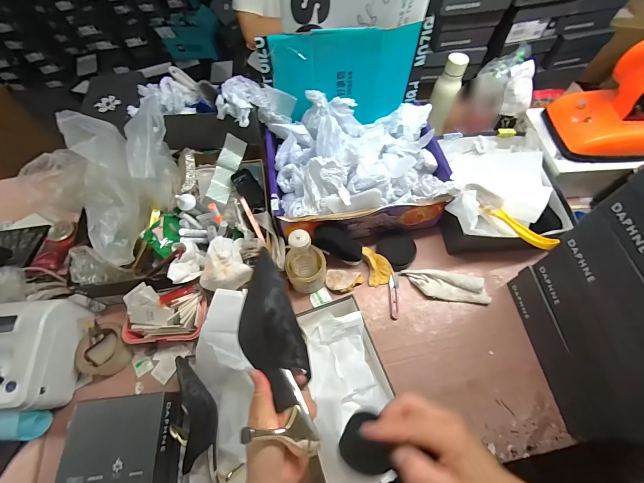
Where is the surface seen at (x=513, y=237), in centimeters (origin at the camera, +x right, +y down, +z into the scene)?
(40.9, -0.8, 63.0)

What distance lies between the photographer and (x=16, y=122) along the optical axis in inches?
59.32

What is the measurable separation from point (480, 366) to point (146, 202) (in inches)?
30.78

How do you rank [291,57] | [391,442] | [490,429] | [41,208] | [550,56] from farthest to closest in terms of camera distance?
[550,56] > [41,208] > [291,57] > [490,429] > [391,442]

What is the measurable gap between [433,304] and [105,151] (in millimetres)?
714

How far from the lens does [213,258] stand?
572 millimetres

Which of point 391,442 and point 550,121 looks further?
point 550,121

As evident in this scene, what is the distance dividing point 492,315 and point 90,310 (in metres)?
0.894

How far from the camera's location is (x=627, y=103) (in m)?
0.616

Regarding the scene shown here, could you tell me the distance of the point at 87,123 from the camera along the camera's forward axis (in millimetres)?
534

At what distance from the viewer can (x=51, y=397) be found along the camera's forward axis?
1.794 ft

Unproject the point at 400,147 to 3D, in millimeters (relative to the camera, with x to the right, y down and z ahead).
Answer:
(182, -219, 688)

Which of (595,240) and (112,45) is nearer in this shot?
(595,240)

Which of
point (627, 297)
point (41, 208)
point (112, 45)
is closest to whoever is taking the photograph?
point (627, 297)

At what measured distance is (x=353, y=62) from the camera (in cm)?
62.7

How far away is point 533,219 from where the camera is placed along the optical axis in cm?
68.9

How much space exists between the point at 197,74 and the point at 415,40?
6.288ft

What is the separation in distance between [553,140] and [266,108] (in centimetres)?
69.0

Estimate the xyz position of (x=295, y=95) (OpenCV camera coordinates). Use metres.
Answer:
(-0.059, -0.331, 0.671)

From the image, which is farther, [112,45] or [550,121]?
[112,45]

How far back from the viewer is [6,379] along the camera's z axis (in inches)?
19.63

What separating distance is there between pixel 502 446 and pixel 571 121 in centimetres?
70.1

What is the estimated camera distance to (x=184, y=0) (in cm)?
209.0
